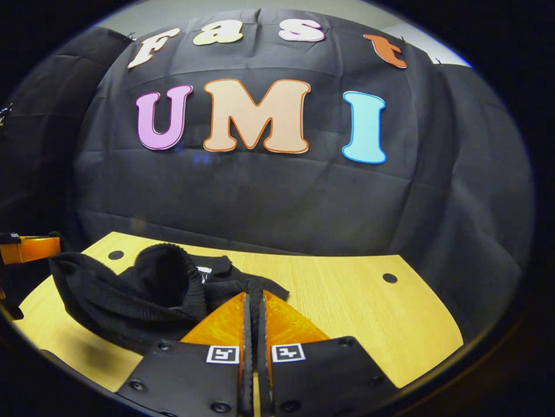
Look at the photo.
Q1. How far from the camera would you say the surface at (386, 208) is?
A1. around 27.1in

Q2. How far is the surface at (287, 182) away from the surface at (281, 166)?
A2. around 2.5in

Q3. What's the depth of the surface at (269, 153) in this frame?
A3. around 24.7in

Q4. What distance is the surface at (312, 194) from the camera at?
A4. around 26.2in

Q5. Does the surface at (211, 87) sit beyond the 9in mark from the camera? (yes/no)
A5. yes

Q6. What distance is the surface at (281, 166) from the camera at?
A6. around 25.2in

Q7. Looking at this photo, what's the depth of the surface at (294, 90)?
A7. around 22.5in

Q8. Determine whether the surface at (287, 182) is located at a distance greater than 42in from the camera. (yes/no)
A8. no

